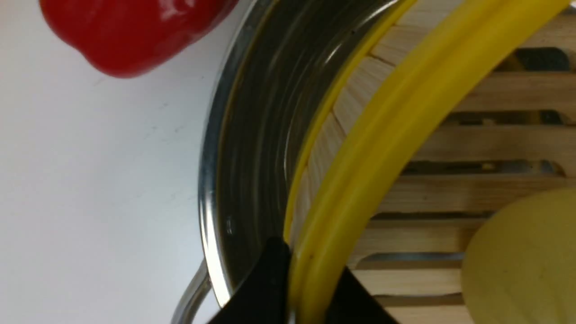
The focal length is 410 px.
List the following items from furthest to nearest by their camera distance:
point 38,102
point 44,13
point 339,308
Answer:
point 38,102 > point 44,13 > point 339,308

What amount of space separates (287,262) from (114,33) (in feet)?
0.402

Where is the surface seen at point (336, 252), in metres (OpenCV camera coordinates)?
(0.008, 0.015, 0.073)

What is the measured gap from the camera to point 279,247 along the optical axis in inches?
4.20

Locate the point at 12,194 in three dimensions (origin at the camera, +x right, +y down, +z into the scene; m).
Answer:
(-0.152, 0.015, 0.224)

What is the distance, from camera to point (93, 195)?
0.744 ft

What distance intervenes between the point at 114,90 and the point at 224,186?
9.8 centimetres

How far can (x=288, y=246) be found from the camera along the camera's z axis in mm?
107

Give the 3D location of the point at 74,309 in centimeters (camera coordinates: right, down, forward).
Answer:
(-12.7, 8.4, 24.0)

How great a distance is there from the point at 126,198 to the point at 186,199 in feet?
0.108

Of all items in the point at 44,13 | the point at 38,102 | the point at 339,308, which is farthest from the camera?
the point at 38,102

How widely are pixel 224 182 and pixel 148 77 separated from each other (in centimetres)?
9.0

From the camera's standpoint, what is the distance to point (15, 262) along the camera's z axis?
0.232 meters

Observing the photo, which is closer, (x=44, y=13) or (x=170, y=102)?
(x=44, y=13)

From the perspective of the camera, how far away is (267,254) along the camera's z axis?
102 mm

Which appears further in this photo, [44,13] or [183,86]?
[183,86]

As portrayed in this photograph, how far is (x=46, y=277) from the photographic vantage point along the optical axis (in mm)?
235

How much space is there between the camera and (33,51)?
0.210 metres

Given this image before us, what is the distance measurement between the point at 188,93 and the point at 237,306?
16.1 cm

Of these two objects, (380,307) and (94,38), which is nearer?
(380,307)

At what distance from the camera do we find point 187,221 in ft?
0.765

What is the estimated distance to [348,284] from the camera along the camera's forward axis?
88 millimetres

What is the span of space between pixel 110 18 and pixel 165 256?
5.31 inches
